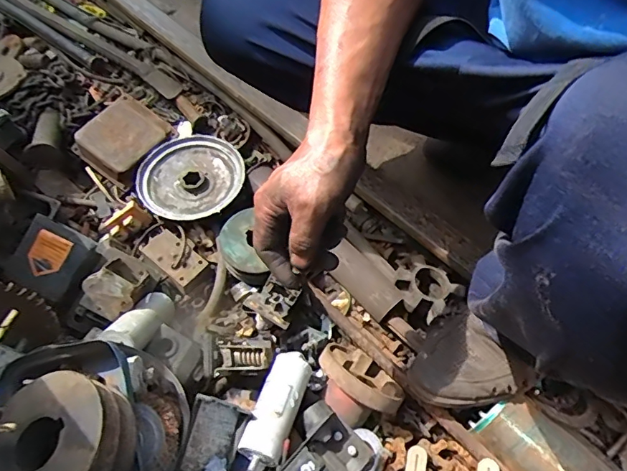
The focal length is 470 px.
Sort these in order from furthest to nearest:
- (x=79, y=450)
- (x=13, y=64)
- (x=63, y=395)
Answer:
(x=13, y=64) > (x=63, y=395) > (x=79, y=450)

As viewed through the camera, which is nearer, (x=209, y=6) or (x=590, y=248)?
(x=590, y=248)

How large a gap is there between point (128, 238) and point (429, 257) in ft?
1.421

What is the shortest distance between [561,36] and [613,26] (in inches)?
1.37

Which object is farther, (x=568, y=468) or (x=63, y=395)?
(x=568, y=468)

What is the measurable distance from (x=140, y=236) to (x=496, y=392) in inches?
20.39

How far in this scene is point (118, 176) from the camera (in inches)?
28.55

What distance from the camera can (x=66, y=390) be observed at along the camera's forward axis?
1.222 feet

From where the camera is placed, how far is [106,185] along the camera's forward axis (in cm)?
77.1

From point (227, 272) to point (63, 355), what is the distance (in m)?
0.251

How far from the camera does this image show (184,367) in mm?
556

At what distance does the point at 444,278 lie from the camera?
62.0 cm

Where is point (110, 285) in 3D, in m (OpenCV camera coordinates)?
(-0.235, 0.058, 0.550)

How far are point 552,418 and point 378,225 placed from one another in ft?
1.035

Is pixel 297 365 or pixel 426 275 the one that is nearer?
pixel 297 365

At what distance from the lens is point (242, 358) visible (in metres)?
0.535

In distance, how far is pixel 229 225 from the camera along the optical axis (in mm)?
637

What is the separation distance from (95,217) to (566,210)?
0.700 m

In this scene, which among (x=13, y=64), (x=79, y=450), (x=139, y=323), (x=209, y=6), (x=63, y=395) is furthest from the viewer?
(x=13, y=64)

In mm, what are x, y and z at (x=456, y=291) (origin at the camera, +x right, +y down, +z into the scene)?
(185, 72, 612)

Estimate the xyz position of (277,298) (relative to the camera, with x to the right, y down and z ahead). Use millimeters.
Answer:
(-43, 77, 580)

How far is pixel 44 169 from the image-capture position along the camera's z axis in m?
0.743

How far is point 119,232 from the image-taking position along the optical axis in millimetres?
688
